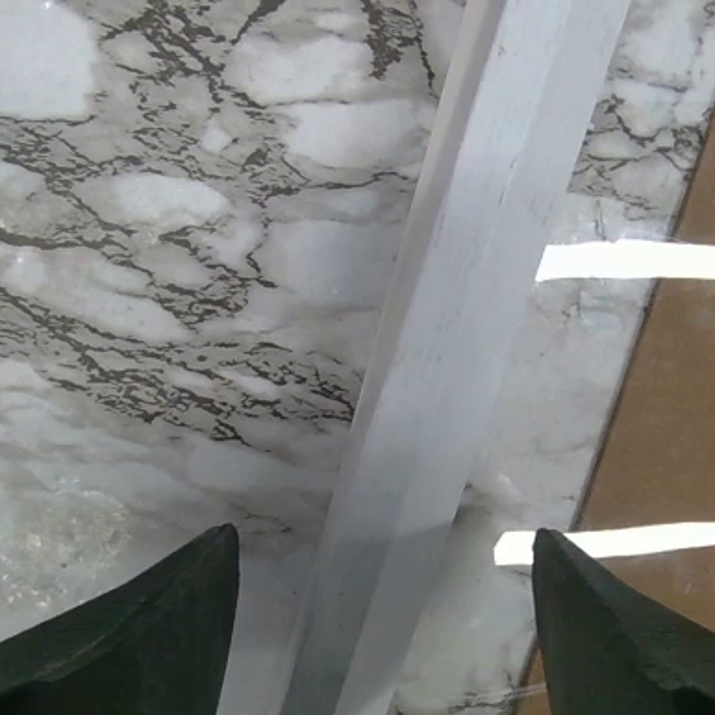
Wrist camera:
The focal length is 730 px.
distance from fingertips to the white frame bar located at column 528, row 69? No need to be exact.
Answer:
My estimate: 0.10 m.
